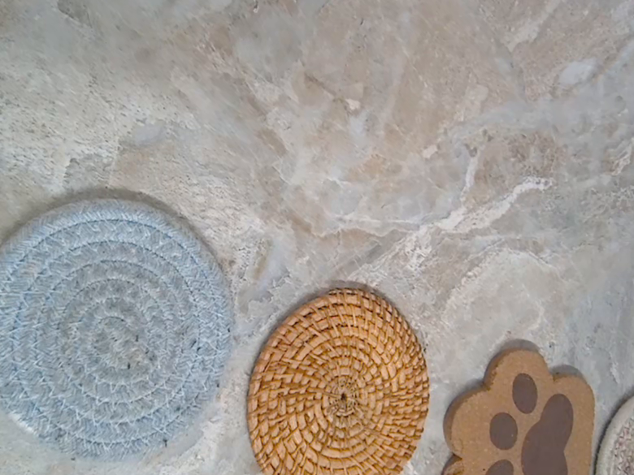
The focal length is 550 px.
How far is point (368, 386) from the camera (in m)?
0.285
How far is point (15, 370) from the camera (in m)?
0.218
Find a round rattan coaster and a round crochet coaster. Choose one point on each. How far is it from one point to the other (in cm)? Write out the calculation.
Round rattan coaster: pixel (340, 379), depth ~ 27.9 cm
Round crochet coaster: pixel (102, 301), depth ~ 23.1 cm
Gap across the image ~ 11.3 cm
Depth gap = 27.9 - 23.1 = 4.8 cm
Distance = sqrt(gap across the image**2 + depth gap**2) = sqrt(11.3**2 + 4.8**2) = 12.3 cm
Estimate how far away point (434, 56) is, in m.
0.303
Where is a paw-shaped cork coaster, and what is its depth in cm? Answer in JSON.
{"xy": [519, 426], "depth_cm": 32.7}
